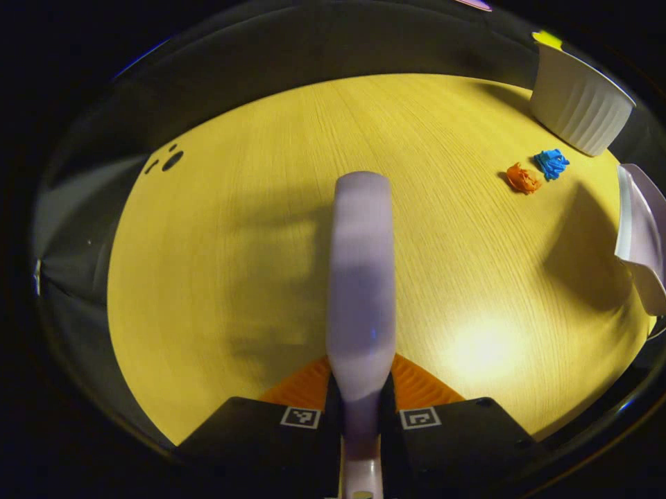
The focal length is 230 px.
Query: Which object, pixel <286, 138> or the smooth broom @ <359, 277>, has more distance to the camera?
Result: Pixel <286, 138>.
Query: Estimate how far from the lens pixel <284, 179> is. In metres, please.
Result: 0.253 meters.
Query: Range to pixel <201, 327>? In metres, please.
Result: 0.210 meters.
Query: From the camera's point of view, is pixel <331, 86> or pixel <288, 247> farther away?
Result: Pixel <331, 86>.
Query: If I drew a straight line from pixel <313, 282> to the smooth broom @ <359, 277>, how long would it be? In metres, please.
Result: 0.103 meters.
